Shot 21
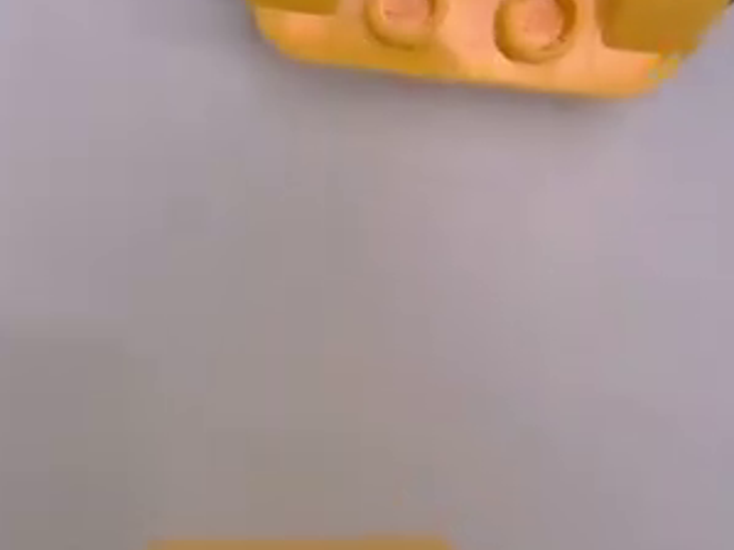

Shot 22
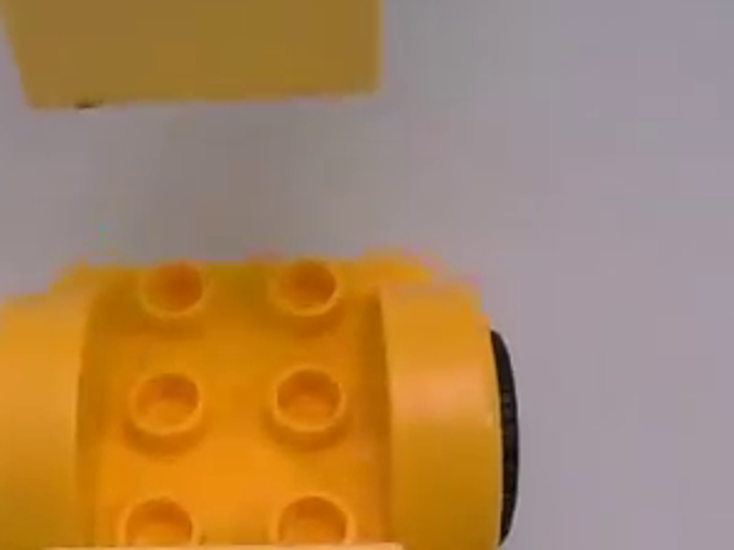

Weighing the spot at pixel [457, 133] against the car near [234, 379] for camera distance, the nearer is the car near [234, 379].
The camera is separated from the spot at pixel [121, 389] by 10.7cm.
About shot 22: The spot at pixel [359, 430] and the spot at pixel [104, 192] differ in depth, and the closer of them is the spot at pixel [359, 430].
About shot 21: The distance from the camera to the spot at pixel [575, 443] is 14.9cm.
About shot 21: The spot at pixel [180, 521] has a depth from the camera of 14.9cm.
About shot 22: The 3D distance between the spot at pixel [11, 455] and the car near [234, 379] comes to 2.7cm.
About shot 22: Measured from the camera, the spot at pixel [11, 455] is 9.6cm away.
